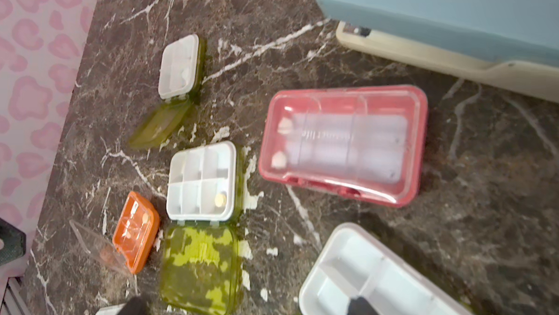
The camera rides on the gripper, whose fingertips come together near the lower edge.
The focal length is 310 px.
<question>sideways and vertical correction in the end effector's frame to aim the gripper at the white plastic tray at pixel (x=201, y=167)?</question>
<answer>The in-plane displacement from the gripper axis to the white plastic tray at pixel (x=201, y=167) amounts to 4.1 centimetres left and 7.1 centimetres down.</answer>
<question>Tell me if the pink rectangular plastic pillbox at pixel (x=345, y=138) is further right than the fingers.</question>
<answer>Yep</answer>
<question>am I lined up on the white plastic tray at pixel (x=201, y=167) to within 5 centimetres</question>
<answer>Nope</answer>
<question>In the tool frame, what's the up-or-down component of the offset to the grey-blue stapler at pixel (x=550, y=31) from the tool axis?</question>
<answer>In end-effector coordinates, the vertical delta from the gripper's pointing axis to the grey-blue stapler is 6.6 centimetres up.</answer>
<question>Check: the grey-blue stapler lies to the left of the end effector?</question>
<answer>Nope</answer>
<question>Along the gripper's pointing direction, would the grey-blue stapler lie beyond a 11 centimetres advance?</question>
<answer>Nope</answer>
